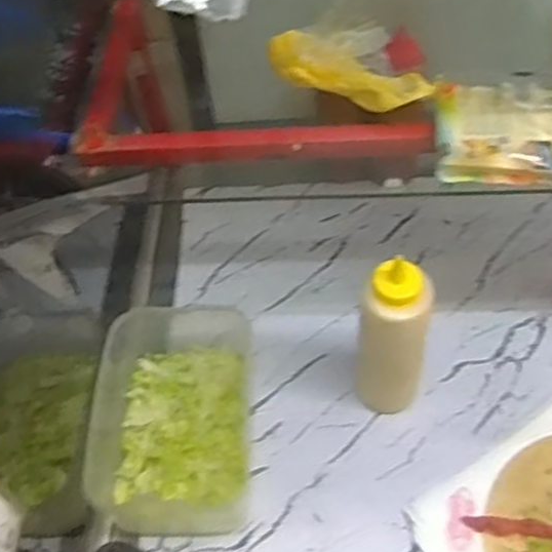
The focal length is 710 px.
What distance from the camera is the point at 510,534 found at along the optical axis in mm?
610

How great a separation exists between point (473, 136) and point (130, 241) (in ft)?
1.440

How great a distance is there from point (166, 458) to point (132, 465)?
0.032 metres

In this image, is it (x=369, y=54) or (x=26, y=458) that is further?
(x=26, y=458)

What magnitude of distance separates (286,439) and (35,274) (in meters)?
1.010

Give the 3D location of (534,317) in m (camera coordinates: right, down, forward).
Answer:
(0.268, 0.043, 0.740)

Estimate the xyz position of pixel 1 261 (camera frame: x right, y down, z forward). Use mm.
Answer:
(-573, -32, 1474)

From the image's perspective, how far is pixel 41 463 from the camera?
2.194 ft

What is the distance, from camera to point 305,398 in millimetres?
709

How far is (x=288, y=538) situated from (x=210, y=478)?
8.6 cm

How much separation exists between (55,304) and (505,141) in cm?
125.3

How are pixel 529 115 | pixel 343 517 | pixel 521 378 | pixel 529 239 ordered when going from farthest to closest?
pixel 529 239, pixel 521 378, pixel 343 517, pixel 529 115

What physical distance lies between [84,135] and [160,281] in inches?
10.14

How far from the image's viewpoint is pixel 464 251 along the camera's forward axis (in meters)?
0.798

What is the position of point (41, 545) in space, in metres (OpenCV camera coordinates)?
(-0.210, 0.240, 0.644)

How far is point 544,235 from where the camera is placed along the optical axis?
0.797 m

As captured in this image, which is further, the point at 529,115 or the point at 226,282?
the point at 226,282

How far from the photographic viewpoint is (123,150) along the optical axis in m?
0.583

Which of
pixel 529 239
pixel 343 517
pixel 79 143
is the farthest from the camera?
pixel 529 239

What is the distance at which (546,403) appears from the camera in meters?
0.687

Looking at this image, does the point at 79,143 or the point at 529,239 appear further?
the point at 529,239

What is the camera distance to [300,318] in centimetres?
75.9

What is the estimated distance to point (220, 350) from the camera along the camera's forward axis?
0.723m
